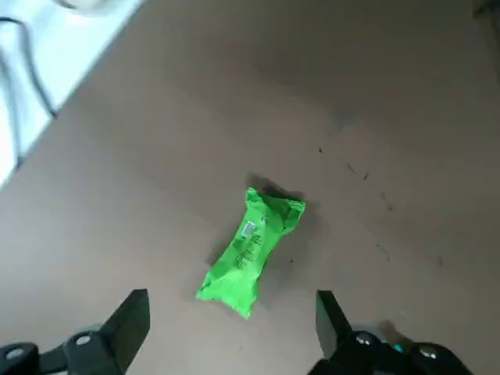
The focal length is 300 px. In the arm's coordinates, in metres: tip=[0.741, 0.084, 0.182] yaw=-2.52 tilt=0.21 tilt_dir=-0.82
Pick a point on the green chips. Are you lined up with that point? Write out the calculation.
Green chips: at (250, 250)
Where the gripper would land: (246, 260)
Offset right in the picture ≈ 0.004 m
Offset up in the picture ≈ 0.009 m
Picture right, in the arm's axes = (cos(yaw), sin(yaw)) = (cos(-2.52), sin(-2.52)) = (-0.813, -0.582)
Picture up, in the arm's axes = (-sin(yaw), cos(yaw)) = (0.582, -0.813)
Move = offset right · picture right + offset up · picture up = 0.004 · (-0.813, -0.582) + 0.009 · (0.582, -0.813) = (0.002, -0.010) m
Goal = tip + move = (0.741, 0.084) + (0.002, -0.010) = (0.743, 0.074) m
Length of the move = √(0.002² + (-0.010)²) = 0.010 m
Lined up (within 0.02 m)? 0.010 < 0.02, so yes
